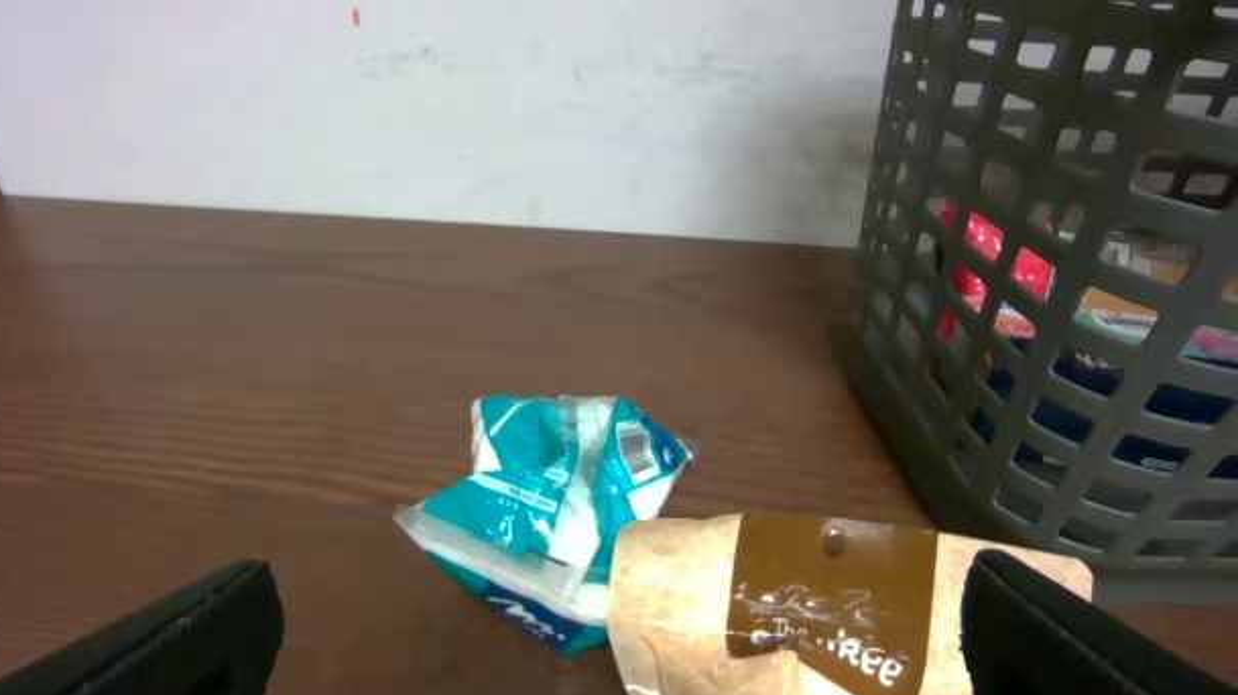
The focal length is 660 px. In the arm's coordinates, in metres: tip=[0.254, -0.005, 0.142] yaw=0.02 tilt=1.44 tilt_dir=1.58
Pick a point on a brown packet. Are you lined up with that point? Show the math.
Brown packet: pixel (812, 608)
Going straight down, the gripper lands: below the picture
Offset right in the picture ≈ 0.083 m
Offset up in the picture ≈ 0.082 m
Picture right, in the arm's axes = (cos(yaw), sin(yaw)) = (cos(0.02), sin(0.02)) = (1.000, 0.020)
Picture up, in the arm's axes = (-sin(yaw), cos(yaw)) = (-0.020, 1.000)
Move = offset right × picture right + offset up × picture up = 0.083 × (1.000, 0.020) + 0.082 × (-0.020, 1.000) = (0.081, 0.084) m
Target = tip + move = (0.254, -0.005) + (0.081, 0.084) = (0.335, 0.079) m
Length of the move = √(0.081² + 0.084²) = 0.117 m
Lined up (within 0.02 m)? 0.117 ≥ 0.02, so no
